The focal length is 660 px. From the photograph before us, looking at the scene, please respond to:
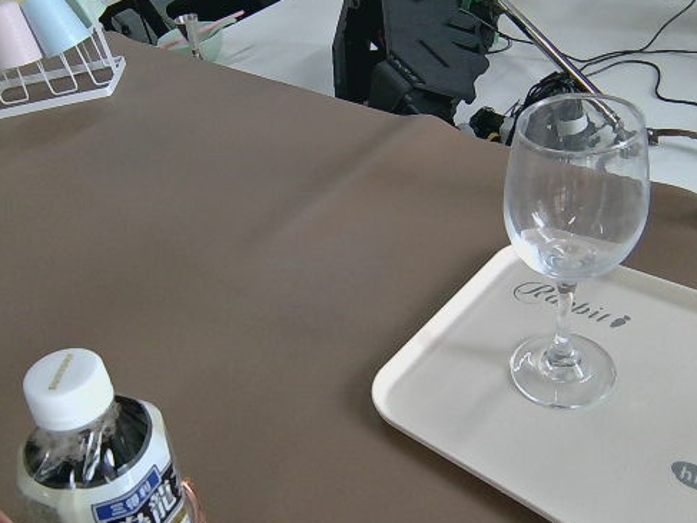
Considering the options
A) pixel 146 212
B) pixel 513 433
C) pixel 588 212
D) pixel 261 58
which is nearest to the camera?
pixel 588 212

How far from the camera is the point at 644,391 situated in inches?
17.79

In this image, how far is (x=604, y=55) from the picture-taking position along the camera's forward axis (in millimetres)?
1071

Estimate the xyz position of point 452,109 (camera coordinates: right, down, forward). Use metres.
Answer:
(0.143, -0.208, 0.923)

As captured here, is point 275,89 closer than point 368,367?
No

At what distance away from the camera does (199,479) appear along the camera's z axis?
1.486 ft

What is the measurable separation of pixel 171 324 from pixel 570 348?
0.334 metres

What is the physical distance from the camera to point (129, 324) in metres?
0.594

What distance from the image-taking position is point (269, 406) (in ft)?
1.619

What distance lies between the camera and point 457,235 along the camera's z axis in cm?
61.5

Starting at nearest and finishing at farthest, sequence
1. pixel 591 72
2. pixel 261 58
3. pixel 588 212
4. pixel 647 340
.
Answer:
pixel 588 212 < pixel 647 340 < pixel 591 72 < pixel 261 58

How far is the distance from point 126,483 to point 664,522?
0.302 metres

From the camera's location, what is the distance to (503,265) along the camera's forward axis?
568 mm

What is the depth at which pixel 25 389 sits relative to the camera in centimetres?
24.2

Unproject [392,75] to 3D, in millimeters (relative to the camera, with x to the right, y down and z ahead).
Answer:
(55, -233, 838)

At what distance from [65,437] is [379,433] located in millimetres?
253

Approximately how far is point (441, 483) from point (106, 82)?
34.60 inches

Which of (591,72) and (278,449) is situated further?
(591,72)

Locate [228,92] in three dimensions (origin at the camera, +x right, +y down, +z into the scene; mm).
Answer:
(-174, -244, 955)

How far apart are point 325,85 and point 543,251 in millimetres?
849

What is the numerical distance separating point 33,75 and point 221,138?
19.03 inches

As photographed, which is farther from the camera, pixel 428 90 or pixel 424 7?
pixel 424 7

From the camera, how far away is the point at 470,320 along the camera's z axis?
52.7cm
